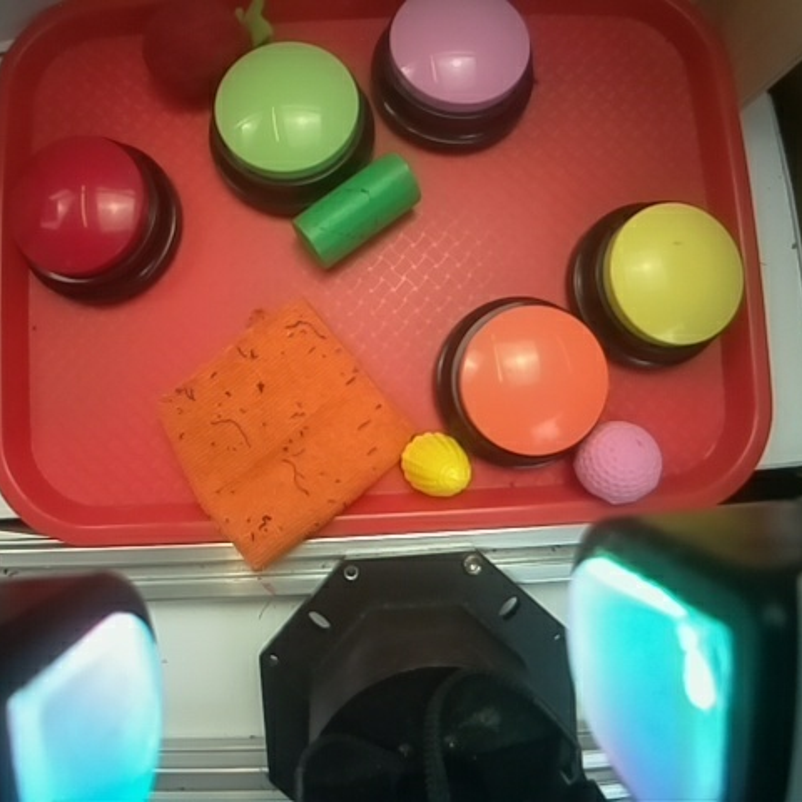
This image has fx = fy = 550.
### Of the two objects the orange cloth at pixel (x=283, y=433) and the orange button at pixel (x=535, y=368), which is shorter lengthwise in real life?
the orange button

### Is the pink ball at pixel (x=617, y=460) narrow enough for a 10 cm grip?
yep

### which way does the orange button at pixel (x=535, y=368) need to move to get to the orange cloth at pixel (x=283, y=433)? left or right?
left

